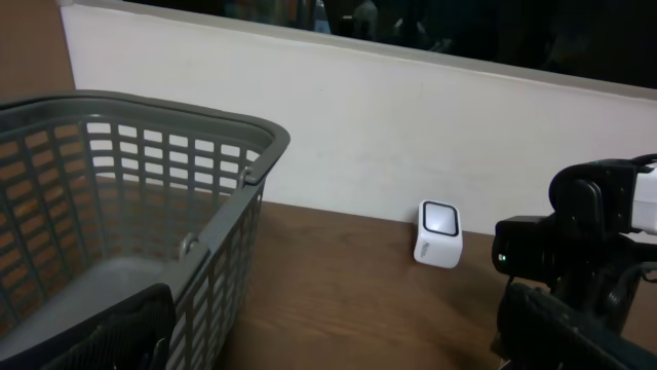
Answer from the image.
The basket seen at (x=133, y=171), left or right of the fingertips, and how much? -> left by 27 cm
Please report the distance between the lens and the basket. -> 45 cm
